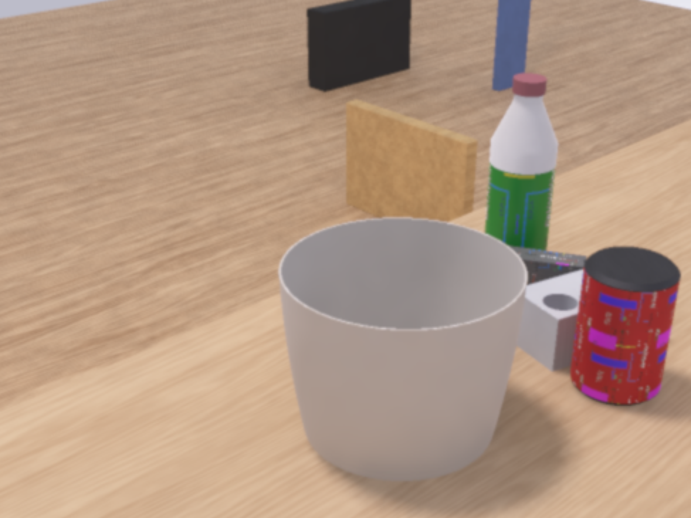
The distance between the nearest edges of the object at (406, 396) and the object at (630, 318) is 6.5cm.
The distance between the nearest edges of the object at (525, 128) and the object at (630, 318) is 13.8cm.
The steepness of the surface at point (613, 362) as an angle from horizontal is 90 degrees.
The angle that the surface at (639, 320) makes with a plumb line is 0 degrees.
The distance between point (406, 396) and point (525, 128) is 34.5cm.
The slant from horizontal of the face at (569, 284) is 0 degrees.
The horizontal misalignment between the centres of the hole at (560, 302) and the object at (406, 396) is 17.2cm.
